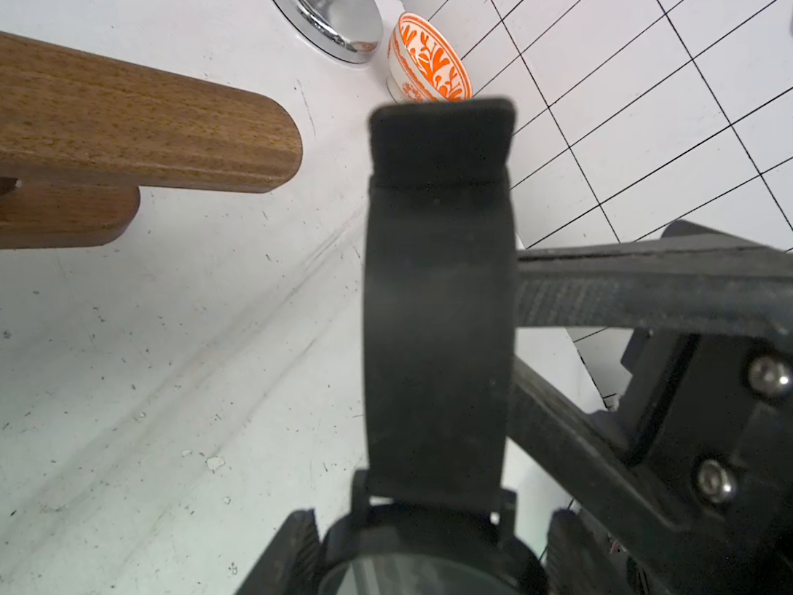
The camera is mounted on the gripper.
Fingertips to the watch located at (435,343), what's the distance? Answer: 0.044 m in a straight line.
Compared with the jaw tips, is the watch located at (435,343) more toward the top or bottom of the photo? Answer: The watch located at (435,343) is closer to the top edge than the jaw tips.
